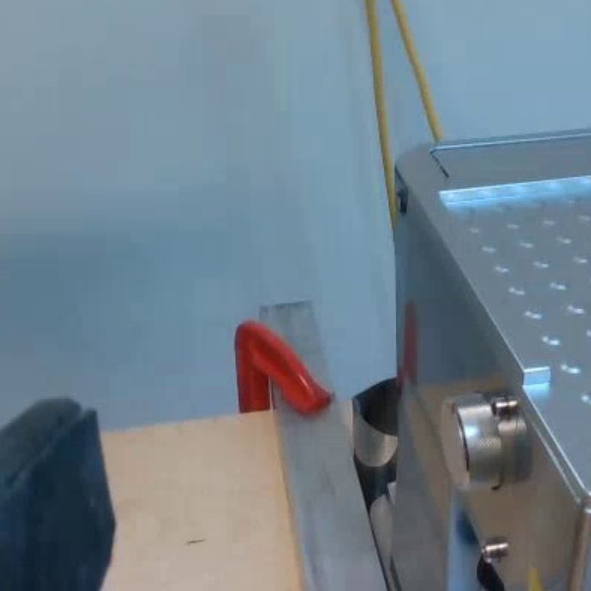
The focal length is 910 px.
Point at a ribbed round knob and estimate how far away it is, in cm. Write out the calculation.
Pixel: (471, 417)
Edge pixels: (467, 490), (477, 393)
Apparent span = sqrt((477 - 467)^2 + (490 - 393)^2) = 98 px
Actual span ≈ 3.7 cm
Depth = focal length * actual span / apparent span = 910 * 3.7 / 98 = 34.4 cm
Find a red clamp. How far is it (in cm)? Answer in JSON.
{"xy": [267, 359], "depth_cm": 74.0}
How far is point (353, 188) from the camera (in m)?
1.26
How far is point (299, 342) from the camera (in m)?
0.79
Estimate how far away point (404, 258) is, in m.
0.48
